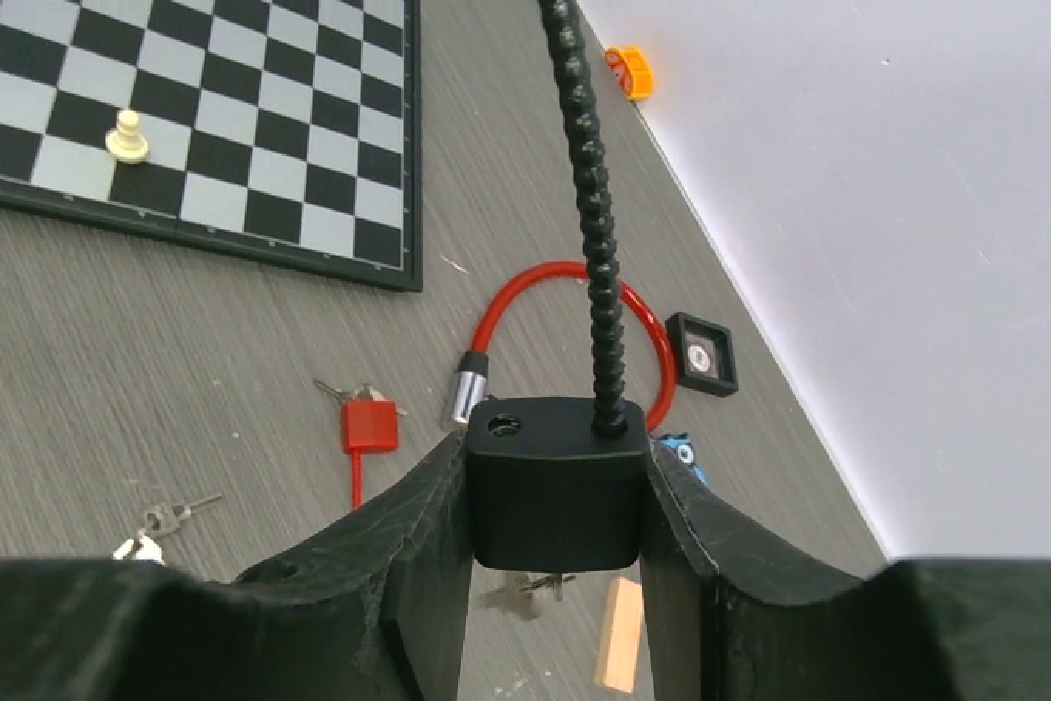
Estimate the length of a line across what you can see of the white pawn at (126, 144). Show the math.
Actual span ≈ 2.8 cm
Opposite edges: (117, 115), (132, 162)
Span in the image = sqrt((132 - 117)^2 + (162 - 115)^2) = 49 px
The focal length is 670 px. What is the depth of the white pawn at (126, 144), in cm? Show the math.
Depth = focal length * actual span / span in the image = 670 * 2.8 / 49 = 38.3 cm
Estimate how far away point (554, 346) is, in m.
0.558
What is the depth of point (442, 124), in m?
0.588
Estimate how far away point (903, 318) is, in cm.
64.9
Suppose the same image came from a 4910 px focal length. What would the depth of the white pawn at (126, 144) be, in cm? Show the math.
Depth = focal length * actual span / span in the image = 4910 * 2.8 / 49 = 280.6 cm
